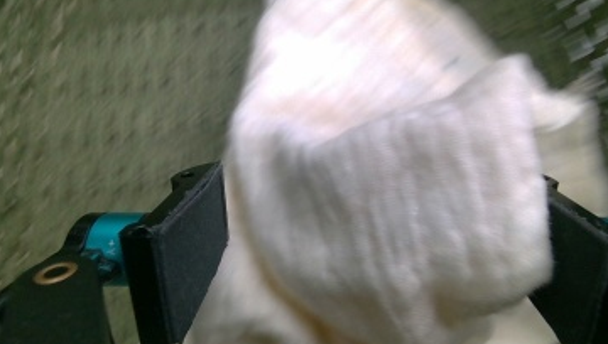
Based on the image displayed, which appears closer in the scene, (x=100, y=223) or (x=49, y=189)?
(x=100, y=223)

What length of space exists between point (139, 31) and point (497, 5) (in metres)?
0.18

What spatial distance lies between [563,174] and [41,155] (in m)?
0.23

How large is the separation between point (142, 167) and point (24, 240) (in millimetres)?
53

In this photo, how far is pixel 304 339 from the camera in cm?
10.9

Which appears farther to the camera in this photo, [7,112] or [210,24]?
[210,24]

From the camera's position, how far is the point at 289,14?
0.572ft

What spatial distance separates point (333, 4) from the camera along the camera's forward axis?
0.18 m

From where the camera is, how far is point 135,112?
0.17 metres

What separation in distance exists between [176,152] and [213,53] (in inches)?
2.10

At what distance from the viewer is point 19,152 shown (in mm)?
160

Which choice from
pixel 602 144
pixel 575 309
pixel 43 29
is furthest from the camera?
pixel 43 29

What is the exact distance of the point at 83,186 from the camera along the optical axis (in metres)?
0.16

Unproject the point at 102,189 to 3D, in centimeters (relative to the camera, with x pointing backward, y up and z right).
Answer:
(-16.0, -0.8, -8.6)

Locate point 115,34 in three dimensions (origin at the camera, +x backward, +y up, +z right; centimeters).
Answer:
(-18.6, 6.9, -9.4)

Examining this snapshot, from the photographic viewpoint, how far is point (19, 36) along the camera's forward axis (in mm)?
168

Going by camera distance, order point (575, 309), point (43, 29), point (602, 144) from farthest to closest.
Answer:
point (43, 29)
point (602, 144)
point (575, 309)

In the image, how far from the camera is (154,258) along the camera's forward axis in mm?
65

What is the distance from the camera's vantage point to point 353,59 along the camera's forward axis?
0.17 metres

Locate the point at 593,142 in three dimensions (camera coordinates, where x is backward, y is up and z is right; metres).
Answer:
(-0.155, 0.013, 0.128)

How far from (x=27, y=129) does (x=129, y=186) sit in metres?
0.05

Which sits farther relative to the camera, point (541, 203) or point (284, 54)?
point (284, 54)
